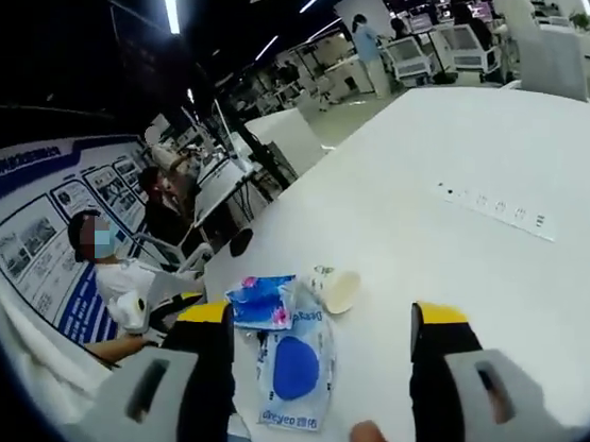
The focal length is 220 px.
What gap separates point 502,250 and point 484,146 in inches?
11.58

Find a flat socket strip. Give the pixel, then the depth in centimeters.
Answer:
(496, 208), 26.7 centimeters

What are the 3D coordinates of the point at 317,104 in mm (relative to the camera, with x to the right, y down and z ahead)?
(460, -2607, 4532)

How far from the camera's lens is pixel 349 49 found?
4037 millimetres

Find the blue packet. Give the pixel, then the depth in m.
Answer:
(260, 302), 0.359 m

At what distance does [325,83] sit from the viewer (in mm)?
4249

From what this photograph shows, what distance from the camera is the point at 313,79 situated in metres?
4.597

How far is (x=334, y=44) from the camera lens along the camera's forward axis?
4074 mm

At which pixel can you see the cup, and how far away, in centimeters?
(337, 288), 32.0 centimeters

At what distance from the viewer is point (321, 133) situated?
3.350m

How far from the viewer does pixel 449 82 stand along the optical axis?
6.880 feet

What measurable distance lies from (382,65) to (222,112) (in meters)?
3.370

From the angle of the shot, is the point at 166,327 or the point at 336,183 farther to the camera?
the point at 336,183

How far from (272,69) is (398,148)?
5.277 meters

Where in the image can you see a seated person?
[114, 275]

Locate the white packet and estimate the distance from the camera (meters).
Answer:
(295,371), 0.287 meters

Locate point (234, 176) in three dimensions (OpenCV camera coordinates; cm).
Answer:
(-20.8, -14.7, 73.3)

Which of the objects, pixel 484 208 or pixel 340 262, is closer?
pixel 484 208

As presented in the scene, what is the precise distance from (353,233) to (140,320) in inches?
18.24

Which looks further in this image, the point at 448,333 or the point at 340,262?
the point at 340,262

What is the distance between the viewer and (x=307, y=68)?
14.769ft

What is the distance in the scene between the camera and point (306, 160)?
223.4 centimetres
